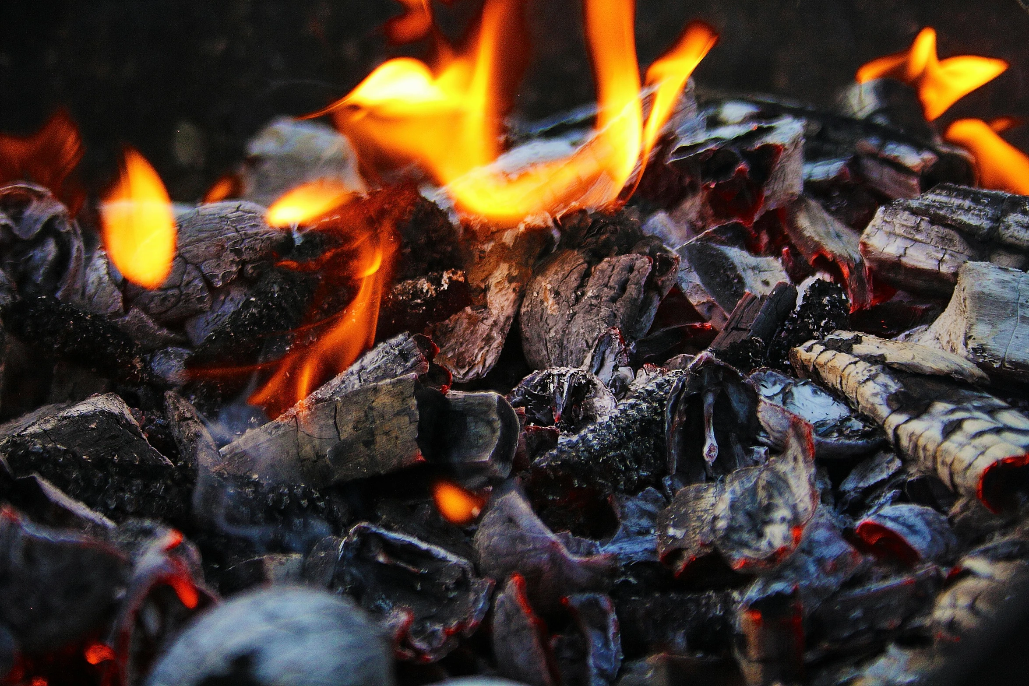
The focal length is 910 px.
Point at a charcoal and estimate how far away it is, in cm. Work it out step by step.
Pixel: (210, 259)
Opposite edges: (146, 313), (263, 212)
Size in the image = √((263 − 146)² + (313 − 212)²) = 155 px
Actual size ≈ 6.4 cm
Distance from the camera = focal length × actual size / size in the image = 910 × 6.4 / 155 = 37.6 cm
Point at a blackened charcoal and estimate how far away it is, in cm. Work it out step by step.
Pixel: (414, 588)
Opposite edges: (344, 543), (473, 629)
Size in the image = √((473 − 344)² + (629 − 543)²) = 155 px
Actual size ≈ 4.2 cm
Distance from the camera = focal length × actual size / size in the image = 910 × 4.2 / 155 = 24.7 cm
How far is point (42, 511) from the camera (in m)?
0.243
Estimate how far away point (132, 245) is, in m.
0.387
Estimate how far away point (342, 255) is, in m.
0.356
